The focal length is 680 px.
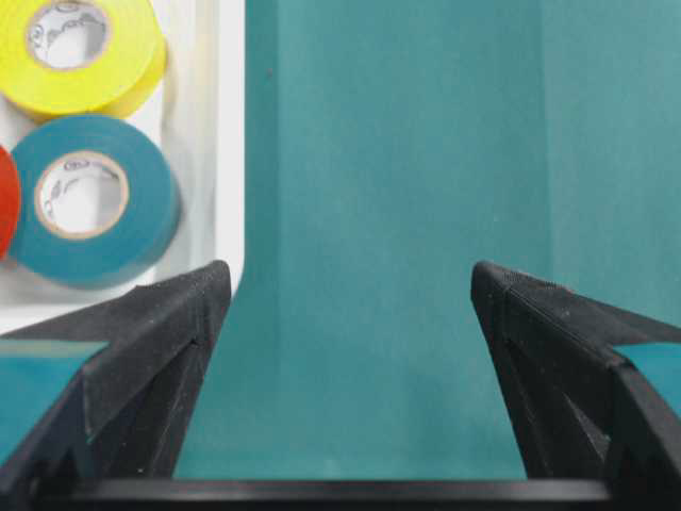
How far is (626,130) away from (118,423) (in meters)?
0.26

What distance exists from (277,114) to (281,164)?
2.4 centimetres

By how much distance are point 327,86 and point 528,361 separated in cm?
20.1

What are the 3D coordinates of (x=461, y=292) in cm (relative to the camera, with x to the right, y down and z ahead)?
(5.5, 1.7, 28.3)

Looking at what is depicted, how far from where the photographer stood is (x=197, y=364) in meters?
0.15

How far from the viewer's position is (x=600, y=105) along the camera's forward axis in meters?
0.31

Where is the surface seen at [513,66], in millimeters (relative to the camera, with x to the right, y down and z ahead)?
(84, -85, 311)

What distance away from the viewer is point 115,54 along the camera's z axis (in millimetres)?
284

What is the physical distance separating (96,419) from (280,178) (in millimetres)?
203

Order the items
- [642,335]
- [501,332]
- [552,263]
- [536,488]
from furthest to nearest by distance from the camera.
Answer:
[552,263] > [501,332] > [642,335] > [536,488]

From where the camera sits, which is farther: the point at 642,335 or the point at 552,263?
the point at 552,263

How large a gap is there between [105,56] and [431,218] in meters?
0.15

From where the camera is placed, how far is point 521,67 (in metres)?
0.31

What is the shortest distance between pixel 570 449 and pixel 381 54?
0.23m

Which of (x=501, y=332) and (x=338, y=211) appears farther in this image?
(x=338, y=211)

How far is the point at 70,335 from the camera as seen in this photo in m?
0.11

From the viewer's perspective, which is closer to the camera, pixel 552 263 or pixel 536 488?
pixel 536 488

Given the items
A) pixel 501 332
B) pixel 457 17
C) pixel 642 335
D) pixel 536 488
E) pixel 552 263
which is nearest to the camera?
pixel 536 488

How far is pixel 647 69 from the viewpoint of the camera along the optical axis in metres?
0.31

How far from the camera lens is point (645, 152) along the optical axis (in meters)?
0.30

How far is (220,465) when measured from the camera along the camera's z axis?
263mm

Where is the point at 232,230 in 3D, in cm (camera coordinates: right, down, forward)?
(-3.6, -0.8, 24.7)

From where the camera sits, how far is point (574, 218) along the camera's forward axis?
0.29 meters
